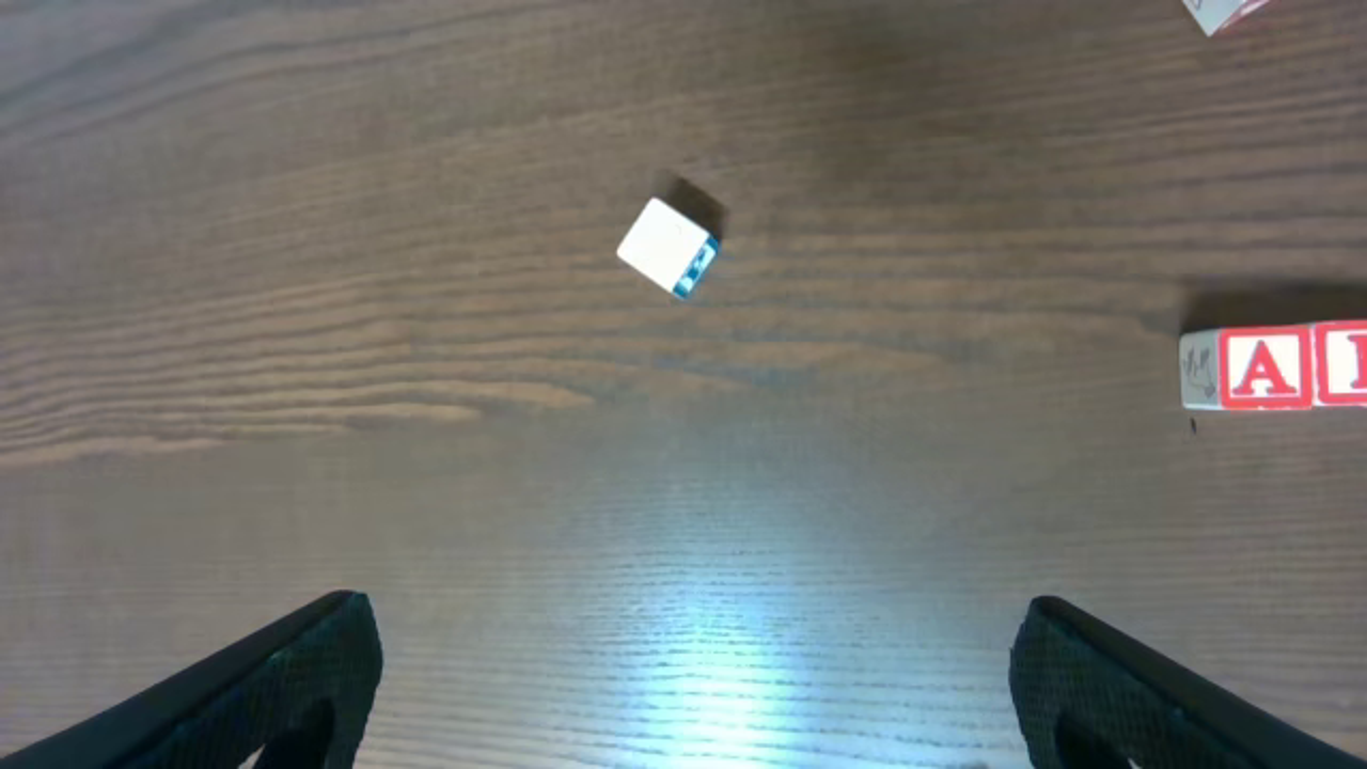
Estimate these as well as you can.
Set the gripper width for the block near (667, 246): how wide is it?
A) 1.9 cm
B) 3.7 cm
C) 7.1 cm
D) 13.6 cm
B)
Need depth of the block near (667, 246) from the camera.
A) 7.2 cm
B) 14.6 cm
C) 29.6 cm
C)
